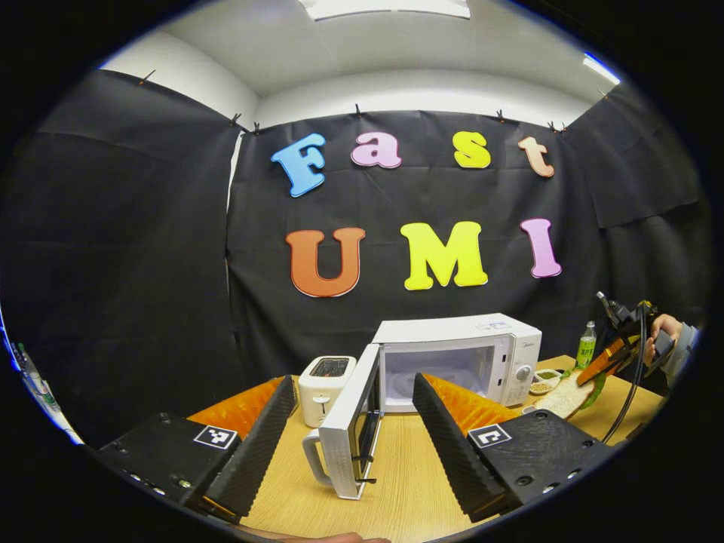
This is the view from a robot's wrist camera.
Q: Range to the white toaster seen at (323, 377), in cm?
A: 51.1 centimeters
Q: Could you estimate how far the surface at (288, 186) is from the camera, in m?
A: 0.999 meters
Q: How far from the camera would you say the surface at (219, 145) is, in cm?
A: 85.3 centimeters
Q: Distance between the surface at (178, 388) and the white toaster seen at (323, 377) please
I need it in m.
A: 0.626 meters
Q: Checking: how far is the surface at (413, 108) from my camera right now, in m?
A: 1.031 meters
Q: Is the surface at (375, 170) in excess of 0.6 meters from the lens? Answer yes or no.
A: yes
